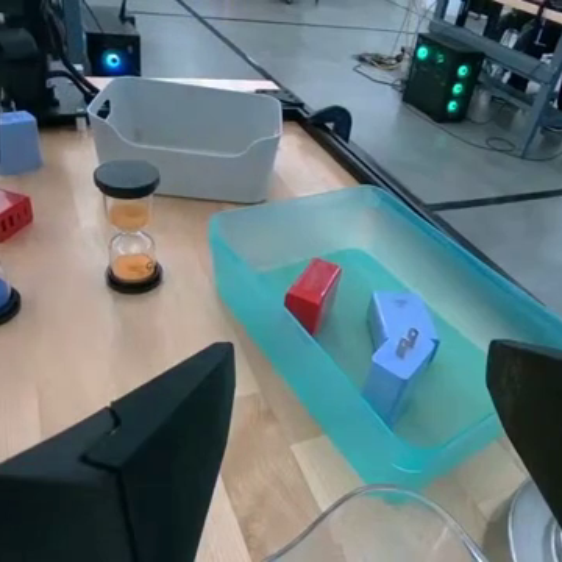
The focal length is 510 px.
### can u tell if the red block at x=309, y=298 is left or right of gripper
left

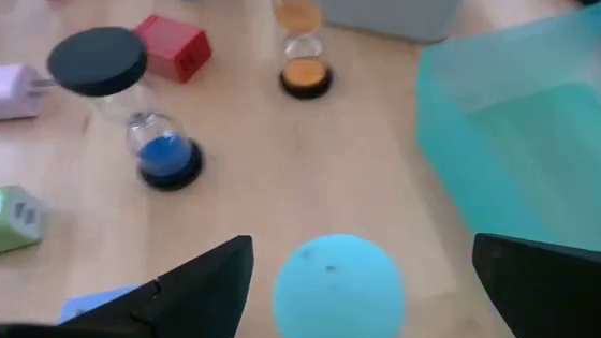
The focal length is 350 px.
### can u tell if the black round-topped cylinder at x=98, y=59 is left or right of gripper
left

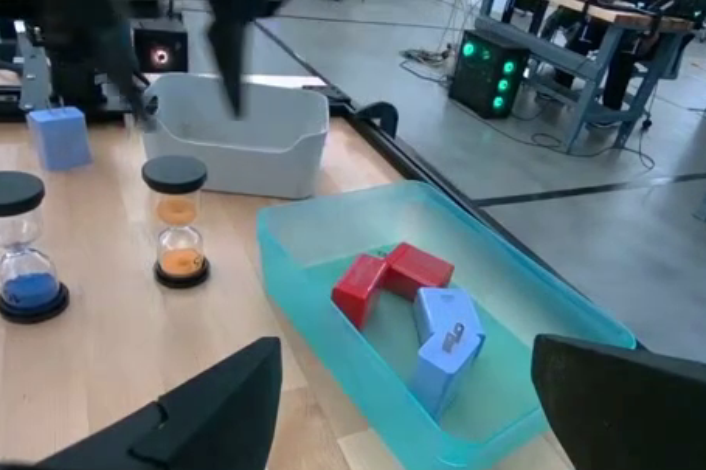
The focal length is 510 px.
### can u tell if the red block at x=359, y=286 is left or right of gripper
left

